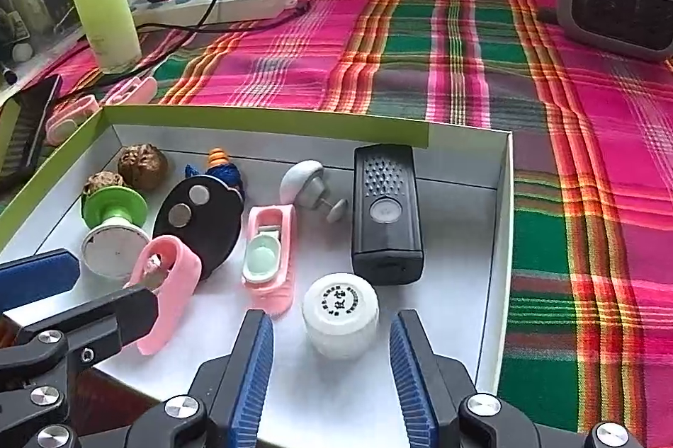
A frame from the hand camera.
A vertical line sweeps across the photo from left to right. Which does it reach last, the black remote or the pink clip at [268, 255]?
the black remote

If this photo were rotated 90 degrees clockwise, would the black remote end up above or below the pink clip?
below

